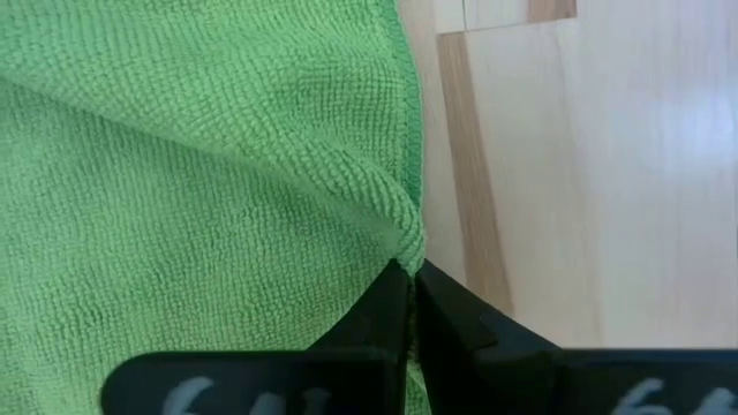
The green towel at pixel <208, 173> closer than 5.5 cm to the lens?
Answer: Nope.
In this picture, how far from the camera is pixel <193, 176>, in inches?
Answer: 4 in.
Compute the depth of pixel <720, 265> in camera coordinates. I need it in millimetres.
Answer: 123 mm.
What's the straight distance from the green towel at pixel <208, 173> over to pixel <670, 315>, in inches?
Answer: 6 in.
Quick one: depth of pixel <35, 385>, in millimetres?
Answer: 110 mm.
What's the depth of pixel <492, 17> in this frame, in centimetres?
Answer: 11 cm.
